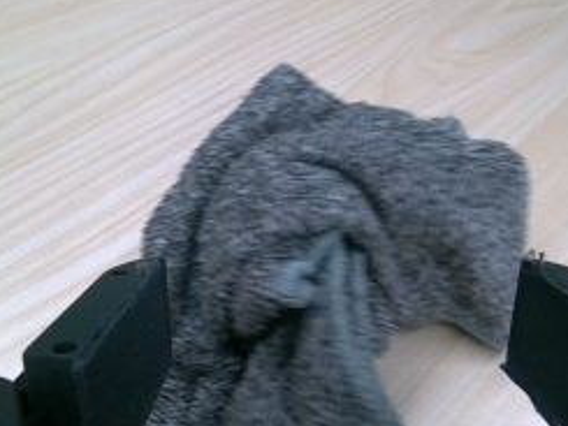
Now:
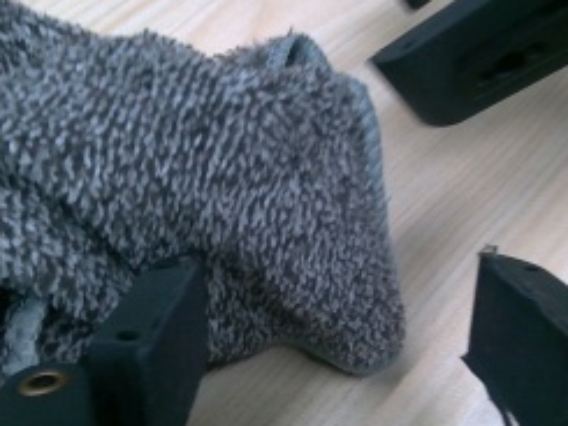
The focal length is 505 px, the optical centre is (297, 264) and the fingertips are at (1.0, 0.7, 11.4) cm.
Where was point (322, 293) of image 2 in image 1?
[500, 284]
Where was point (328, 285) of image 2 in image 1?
[503, 279]
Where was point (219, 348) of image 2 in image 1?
[412, 314]
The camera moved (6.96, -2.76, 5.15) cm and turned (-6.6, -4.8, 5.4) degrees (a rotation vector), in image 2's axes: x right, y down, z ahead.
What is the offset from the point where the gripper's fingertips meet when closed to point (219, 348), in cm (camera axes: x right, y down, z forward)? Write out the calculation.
Same point in image 1: (412, 314)
Lens distortion: small
Without the rotation = (412, 314) rotated by (6.6, 4.8, -5.4) degrees = (459, 243)
Disparity in x = 459 - 219 = 240 px
Pixels from centre = 459 - 297 = 162 px
Depth = (focal length * move right - pixels from centre * move ahead) / disparity = (505 * 6.96 - 162 * 5.15) / 240 = (3514.8 - 834.3) / 240 = 2680.5 / 240 = 11.2 cm
Right of the camera = (x - centre x) * depth / focal length = (219 - 297) * 11.2 / 505 = -1.7 cm
Down from the camera = (y - centre y) * depth / focal length = (348 - 264) * 11.2 / 505 = 1.9 cm
From the fingertips = (right, down, depth) - fingertips = (-1.7, 1.9, 11.2) - (1.0, 0.7, 11.4) = (-2.7, 1.2, -0.2) cm
Between the fingers? maybe
